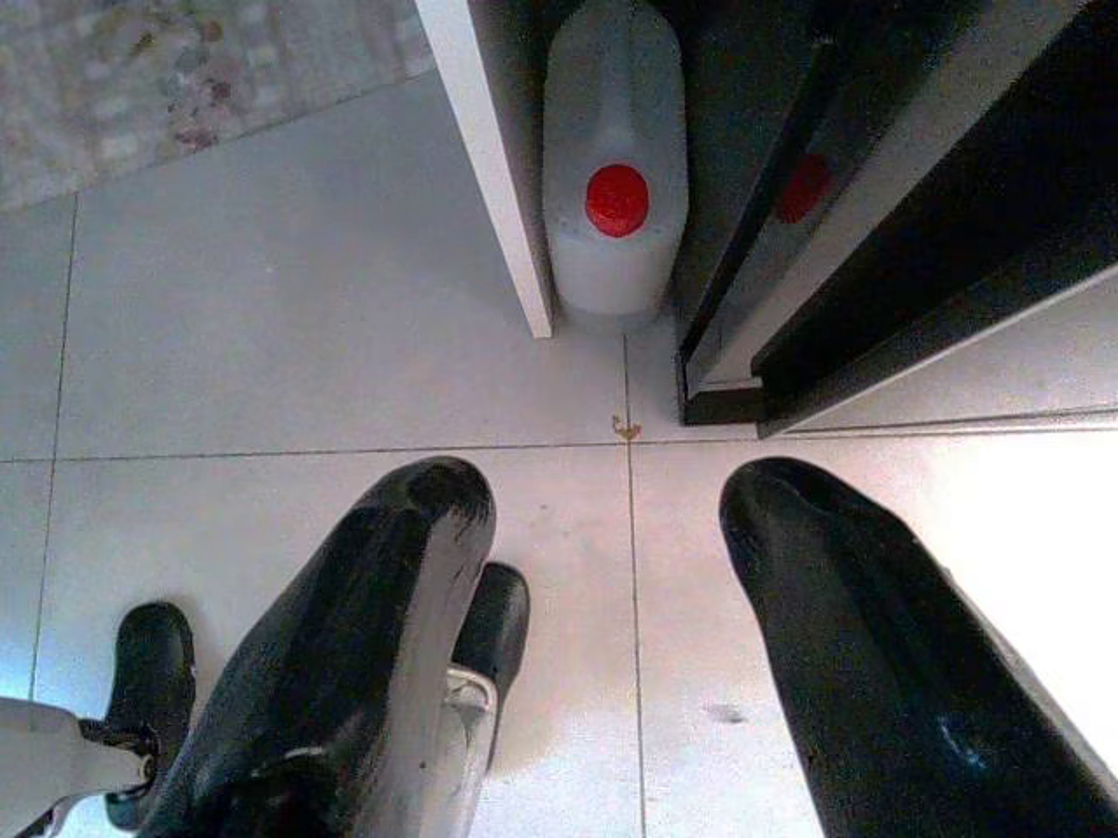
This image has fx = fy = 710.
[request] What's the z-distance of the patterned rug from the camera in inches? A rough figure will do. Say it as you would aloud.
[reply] thirty-one inches
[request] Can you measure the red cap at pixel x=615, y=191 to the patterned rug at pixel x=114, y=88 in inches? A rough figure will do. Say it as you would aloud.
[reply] twenty-five inches
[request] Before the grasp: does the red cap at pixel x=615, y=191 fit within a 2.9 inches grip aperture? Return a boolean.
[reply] true
